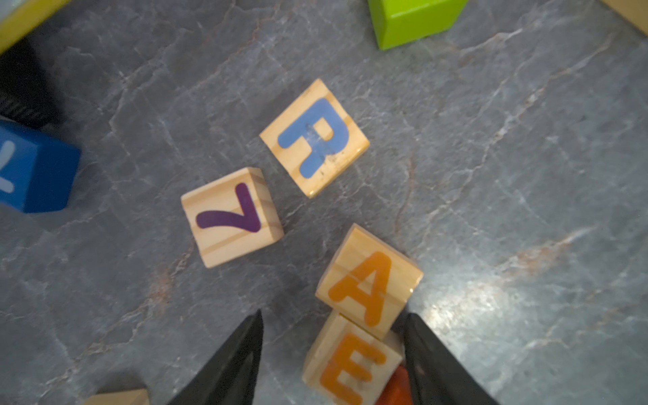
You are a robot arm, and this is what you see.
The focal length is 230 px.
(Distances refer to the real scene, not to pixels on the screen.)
distance from the point at (489, 388) to the point at (131, 182) - 178 mm
distance from the point at (461, 100) to the point at (371, 154) - 40 mm
distance from the point at (153, 128) to the point at (146, 314) - 81 mm
